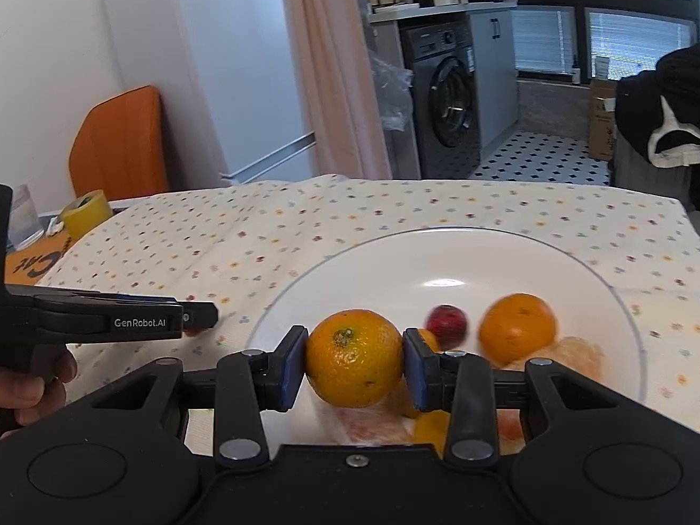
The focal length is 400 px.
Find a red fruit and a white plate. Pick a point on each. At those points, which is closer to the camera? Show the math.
Red fruit: pixel (447, 319), depth ≈ 21.7 cm
White plate: pixel (399, 257), depth ≈ 25.7 cm
Compare the depths: 21.7 < 25.7
Answer: red fruit
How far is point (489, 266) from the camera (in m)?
0.241
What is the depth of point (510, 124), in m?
2.388
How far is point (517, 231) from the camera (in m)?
0.319
